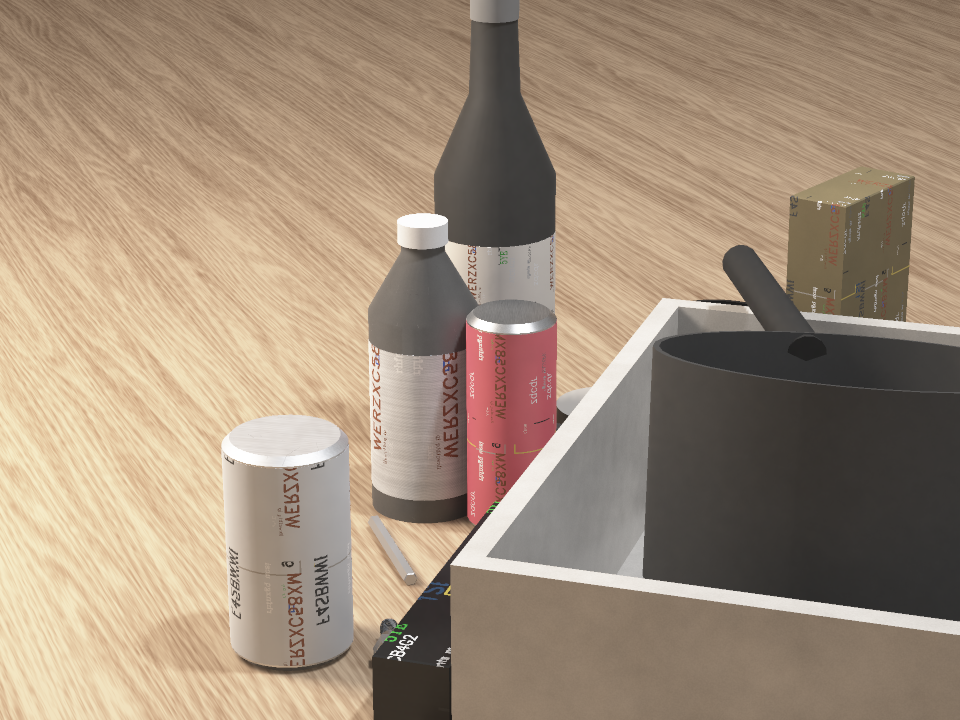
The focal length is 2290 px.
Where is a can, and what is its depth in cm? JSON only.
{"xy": [288, 541], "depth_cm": 117.4}
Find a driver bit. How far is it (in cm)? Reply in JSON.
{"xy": [392, 550], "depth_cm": 132.7}
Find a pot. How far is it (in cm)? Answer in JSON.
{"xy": [805, 461], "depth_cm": 102.7}
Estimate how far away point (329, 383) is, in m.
1.605
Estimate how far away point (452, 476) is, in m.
1.374
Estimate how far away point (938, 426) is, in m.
1.020
